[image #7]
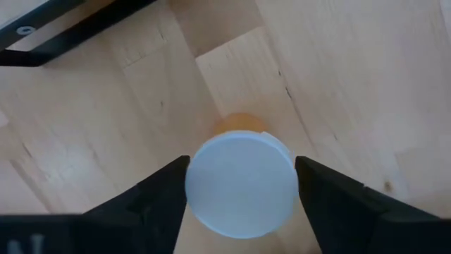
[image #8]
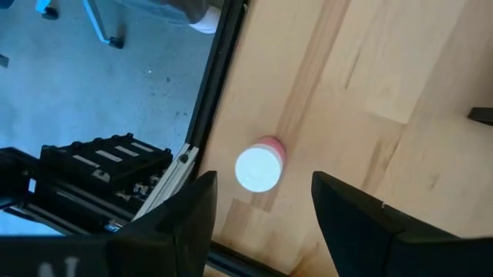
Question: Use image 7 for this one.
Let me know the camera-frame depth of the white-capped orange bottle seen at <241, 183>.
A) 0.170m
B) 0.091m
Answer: B) 0.091m

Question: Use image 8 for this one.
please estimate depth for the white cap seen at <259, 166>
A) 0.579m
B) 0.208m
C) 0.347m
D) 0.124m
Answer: B) 0.208m

